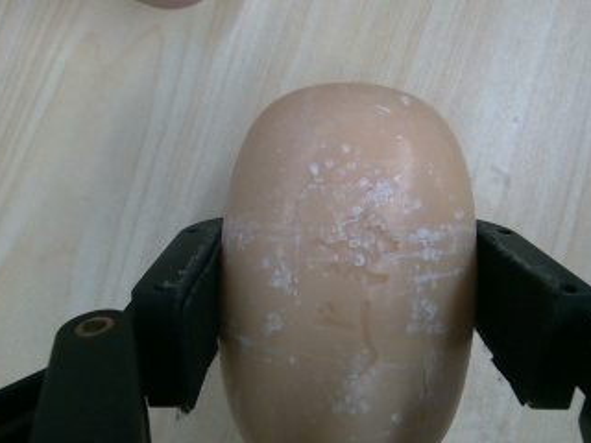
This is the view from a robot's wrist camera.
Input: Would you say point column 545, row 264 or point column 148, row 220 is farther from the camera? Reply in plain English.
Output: That would be point column 148, row 220.
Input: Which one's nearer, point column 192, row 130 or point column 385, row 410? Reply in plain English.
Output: Point column 385, row 410 is nearer the lens.
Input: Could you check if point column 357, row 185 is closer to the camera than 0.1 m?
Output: yes
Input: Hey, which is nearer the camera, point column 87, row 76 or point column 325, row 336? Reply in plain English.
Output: That would be point column 325, row 336.
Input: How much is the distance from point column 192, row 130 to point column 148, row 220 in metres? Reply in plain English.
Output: Just about 0.034 m.
